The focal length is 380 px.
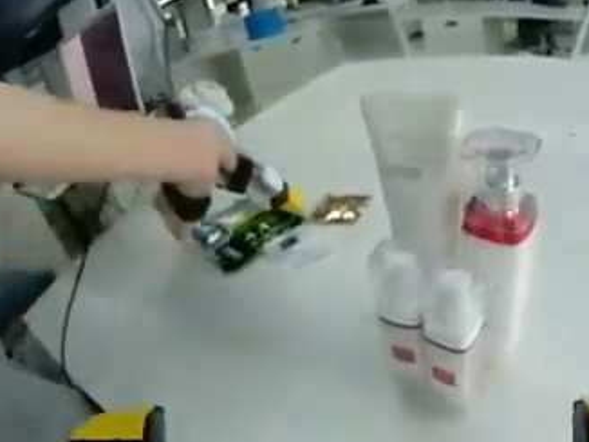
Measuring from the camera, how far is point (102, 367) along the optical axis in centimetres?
36.4

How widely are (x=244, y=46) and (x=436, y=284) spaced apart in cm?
309.7

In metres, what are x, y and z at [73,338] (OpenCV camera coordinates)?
(-0.295, 0.143, 0.422)

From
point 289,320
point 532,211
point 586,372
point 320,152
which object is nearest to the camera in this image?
point 532,211

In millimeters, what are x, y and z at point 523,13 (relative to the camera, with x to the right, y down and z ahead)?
(1367, -1367, 1852)

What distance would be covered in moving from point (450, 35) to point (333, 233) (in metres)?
2.164

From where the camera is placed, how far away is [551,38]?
8.094ft

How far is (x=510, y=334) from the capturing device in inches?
8.30

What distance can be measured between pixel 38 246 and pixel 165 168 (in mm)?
1712

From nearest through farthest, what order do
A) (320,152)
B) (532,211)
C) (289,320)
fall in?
1. (532,211)
2. (289,320)
3. (320,152)

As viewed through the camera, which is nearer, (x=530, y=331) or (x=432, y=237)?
(x=432, y=237)

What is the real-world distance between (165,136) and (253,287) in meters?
0.180

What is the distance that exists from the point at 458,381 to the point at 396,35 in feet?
6.496

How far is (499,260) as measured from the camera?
0.586ft

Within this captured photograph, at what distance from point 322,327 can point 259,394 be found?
81 mm

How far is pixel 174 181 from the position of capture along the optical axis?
0.307 metres

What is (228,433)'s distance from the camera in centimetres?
26.1

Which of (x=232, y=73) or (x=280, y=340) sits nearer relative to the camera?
(x=280, y=340)

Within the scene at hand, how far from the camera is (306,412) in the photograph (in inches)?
10.17

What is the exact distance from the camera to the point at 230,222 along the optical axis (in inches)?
20.34

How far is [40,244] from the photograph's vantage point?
1.571 meters

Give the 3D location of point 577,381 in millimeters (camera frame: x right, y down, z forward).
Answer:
(193, 113, 196)

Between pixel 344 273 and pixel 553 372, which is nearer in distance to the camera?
pixel 553 372
